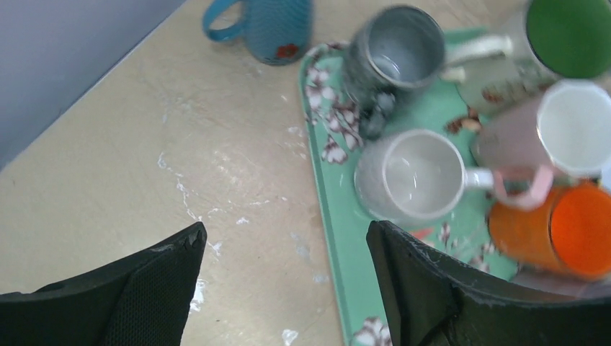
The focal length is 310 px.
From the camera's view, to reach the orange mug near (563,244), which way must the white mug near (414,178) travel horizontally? right
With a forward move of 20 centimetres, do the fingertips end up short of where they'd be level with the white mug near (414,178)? no
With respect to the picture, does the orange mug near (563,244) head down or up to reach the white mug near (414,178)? up
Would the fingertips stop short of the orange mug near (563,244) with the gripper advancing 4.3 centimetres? yes
